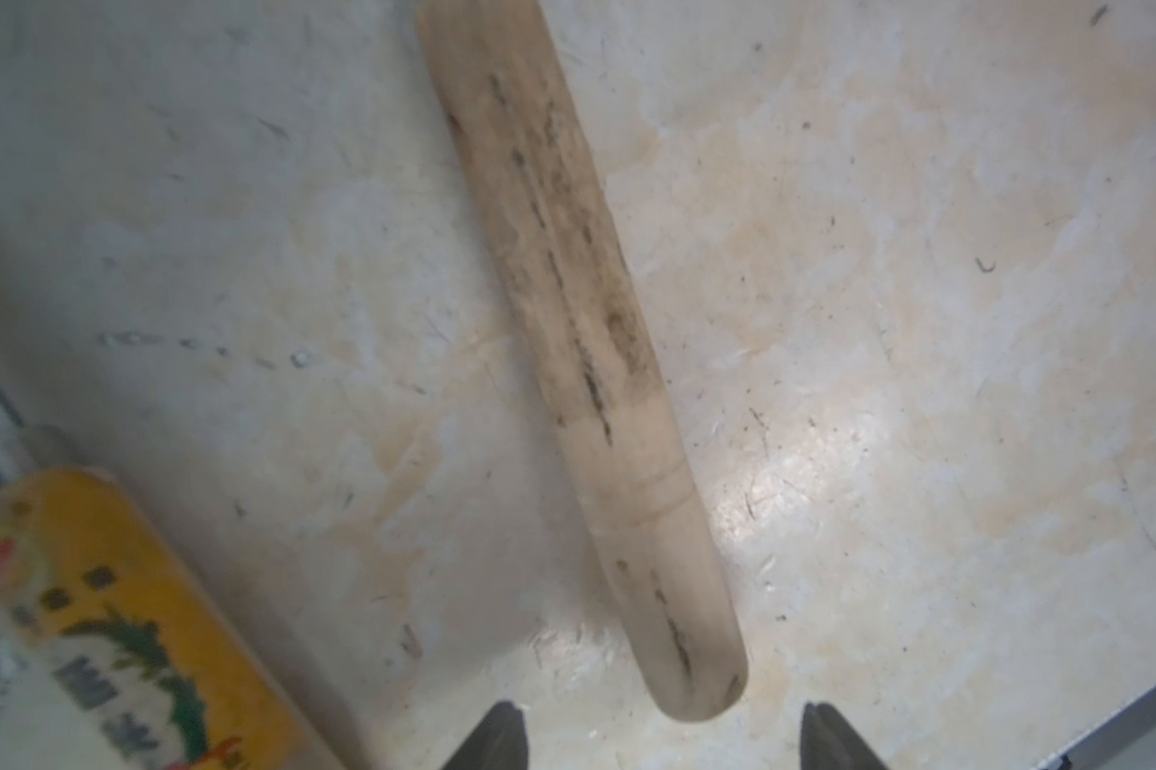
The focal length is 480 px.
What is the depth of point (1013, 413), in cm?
12.0
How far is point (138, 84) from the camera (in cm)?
7.7
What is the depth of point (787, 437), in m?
0.111
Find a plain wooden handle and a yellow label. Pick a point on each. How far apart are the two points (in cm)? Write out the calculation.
Plain wooden handle: at (578, 324), depth ~ 7.8 cm
Yellow label: at (128, 640), depth ~ 8.1 cm
Gap across the image ~ 9.0 cm
Depth gap = 8.1 - 7.8 = 0.3 cm
Distance = sqrt(gap across the image**2 + depth gap**2) = sqrt(9.0**2 + 0.3**2) = 9.0 cm
